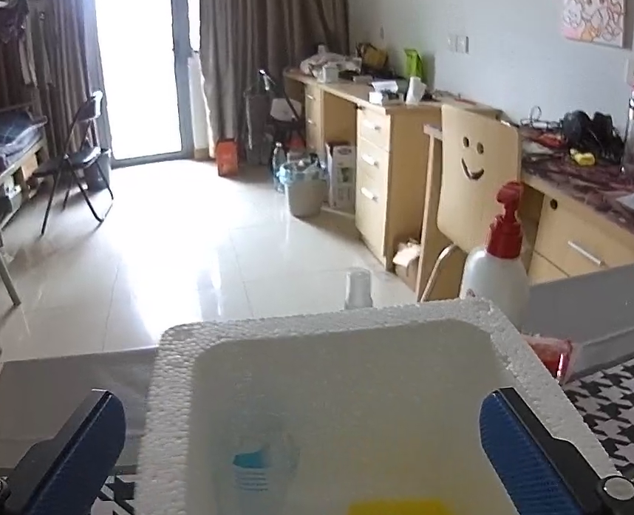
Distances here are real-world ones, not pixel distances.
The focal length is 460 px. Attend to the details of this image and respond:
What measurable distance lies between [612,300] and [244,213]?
7.685ft

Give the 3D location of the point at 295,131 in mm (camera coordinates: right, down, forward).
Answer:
(-146, -865, 3040)

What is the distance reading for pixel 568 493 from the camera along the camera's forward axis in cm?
6.7

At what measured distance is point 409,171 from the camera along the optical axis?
6.055ft

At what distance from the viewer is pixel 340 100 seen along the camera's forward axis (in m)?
2.48

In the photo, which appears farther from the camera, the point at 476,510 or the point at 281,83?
the point at 281,83

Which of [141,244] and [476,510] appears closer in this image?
[476,510]

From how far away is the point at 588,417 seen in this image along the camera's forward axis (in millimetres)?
349

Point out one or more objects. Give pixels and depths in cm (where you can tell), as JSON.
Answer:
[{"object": "clear plastic bottle", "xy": [258, 481]}, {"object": "white foam box", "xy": [165, 459], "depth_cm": 14.5}]

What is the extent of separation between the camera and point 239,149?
3.42m

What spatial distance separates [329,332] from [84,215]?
2.91 metres

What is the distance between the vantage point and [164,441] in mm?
153

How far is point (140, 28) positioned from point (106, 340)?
2682mm

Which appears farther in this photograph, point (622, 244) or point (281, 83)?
point (281, 83)

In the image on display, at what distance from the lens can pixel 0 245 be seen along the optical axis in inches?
89.18

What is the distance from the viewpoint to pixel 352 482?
257 mm

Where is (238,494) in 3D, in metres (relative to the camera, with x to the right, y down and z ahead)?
(-0.038, 0.116, 0.199)

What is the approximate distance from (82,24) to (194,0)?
0.91m
